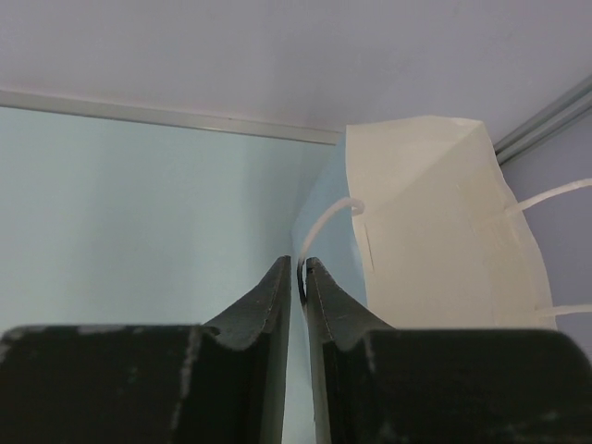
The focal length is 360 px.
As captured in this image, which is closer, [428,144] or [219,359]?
[219,359]

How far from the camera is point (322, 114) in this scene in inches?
20.84

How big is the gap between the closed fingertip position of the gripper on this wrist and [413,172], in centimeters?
23.6

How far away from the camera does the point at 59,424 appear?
0.030 meters

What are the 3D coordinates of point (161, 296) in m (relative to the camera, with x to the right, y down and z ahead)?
(-0.170, 0.088, 0.442)

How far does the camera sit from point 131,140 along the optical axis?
49.5 centimetres

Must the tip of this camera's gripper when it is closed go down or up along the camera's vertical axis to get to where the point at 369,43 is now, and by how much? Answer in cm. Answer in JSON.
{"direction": "up", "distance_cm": 22.2}

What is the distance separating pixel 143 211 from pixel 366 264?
30.7 cm

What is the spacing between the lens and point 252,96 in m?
0.494

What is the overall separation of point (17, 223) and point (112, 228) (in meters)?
0.109

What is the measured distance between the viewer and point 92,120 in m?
0.492

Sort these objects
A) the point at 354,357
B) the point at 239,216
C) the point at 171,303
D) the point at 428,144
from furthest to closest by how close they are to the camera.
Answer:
the point at 239,216 > the point at 171,303 > the point at 428,144 > the point at 354,357

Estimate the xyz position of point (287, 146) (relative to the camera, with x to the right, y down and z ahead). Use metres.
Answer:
(-0.019, -0.116, 0.537)

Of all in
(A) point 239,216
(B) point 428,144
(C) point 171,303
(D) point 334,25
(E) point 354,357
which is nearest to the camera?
(E) point 354,357

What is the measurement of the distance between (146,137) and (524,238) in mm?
466

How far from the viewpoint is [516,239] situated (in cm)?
26.8

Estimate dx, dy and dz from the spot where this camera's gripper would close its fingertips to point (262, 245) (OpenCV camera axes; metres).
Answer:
(-0.050, 0.011, 0.336)

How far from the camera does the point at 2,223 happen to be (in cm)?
43.2

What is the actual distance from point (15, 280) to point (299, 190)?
0.365 m

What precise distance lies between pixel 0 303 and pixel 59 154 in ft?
0.636

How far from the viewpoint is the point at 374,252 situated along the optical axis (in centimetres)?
51.2

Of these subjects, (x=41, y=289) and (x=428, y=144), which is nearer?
(x=428, y=144)

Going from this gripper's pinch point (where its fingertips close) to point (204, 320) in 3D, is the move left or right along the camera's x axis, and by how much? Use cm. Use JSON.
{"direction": "left", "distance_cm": 11.6}

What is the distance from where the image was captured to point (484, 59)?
0.428 metres

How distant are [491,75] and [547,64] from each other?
6.1 cm

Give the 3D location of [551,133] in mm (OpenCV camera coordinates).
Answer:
(366, -132, 520)

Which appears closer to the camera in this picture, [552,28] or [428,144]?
[428,144]
